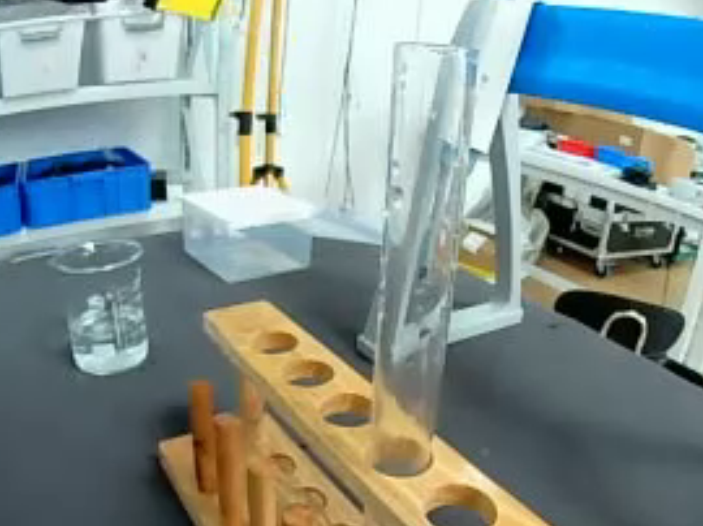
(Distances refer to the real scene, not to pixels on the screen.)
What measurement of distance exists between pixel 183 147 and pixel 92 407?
2.096 meters

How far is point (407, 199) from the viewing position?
140 millimetres

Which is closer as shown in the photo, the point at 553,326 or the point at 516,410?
the point at 516,410

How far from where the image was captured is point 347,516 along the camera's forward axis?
233 millimetres

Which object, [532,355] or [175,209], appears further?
[175,209]

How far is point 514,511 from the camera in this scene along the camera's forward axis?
145 millimetres

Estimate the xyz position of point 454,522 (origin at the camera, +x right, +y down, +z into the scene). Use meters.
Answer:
(0.051, 0.127, 0.247)

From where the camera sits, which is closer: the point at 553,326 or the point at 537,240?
the point at 553,326

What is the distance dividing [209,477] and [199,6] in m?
0.311

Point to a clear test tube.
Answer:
(417,253)

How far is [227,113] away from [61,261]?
5.072 feet

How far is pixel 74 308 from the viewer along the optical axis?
0.343 m

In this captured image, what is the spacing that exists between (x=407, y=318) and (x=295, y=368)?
8.8cm

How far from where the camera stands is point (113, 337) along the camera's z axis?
352 mm

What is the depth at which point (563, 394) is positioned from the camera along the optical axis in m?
0.371

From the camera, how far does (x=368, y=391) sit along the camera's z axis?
0.206 m

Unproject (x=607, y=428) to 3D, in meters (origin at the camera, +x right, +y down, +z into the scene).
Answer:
(0.175, 0.106, 0.331)

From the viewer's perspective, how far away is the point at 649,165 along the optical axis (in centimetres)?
192.5
